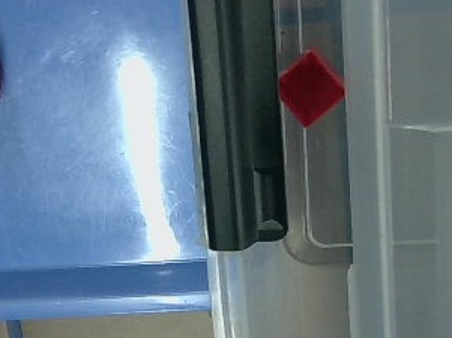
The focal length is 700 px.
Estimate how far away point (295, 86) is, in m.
0.383
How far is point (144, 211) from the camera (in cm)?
45.7
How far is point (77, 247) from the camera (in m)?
0.464
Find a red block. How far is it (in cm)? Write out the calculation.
Pixel: (311, 86)
Endpoints: (291, 64), (329, 111)
Size in pixels = √((329 - 291)² + (111 - 64)²) = 60 px
Real size ≈ 3.3 cm
Depth = focal length · real size / size in pixels = 700 · 3.3 / 60 = 38.5 cm
